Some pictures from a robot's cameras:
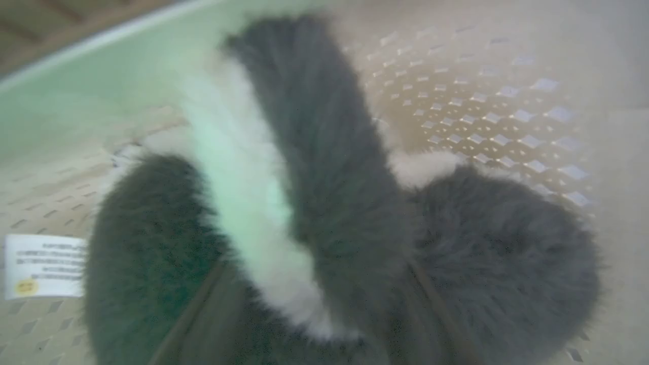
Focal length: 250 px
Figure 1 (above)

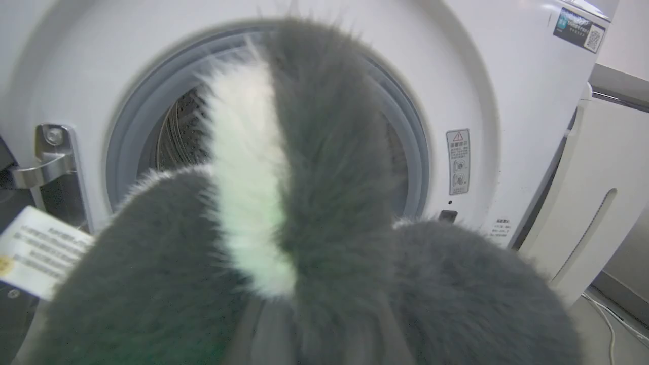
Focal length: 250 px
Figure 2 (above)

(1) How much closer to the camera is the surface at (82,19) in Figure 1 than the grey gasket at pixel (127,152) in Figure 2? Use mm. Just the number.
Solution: 73
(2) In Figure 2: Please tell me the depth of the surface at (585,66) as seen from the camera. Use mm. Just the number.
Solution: 238
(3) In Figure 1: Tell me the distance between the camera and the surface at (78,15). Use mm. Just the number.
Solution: 150
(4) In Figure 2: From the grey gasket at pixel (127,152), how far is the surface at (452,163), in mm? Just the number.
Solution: 334
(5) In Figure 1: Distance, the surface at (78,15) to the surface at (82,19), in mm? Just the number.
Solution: 4
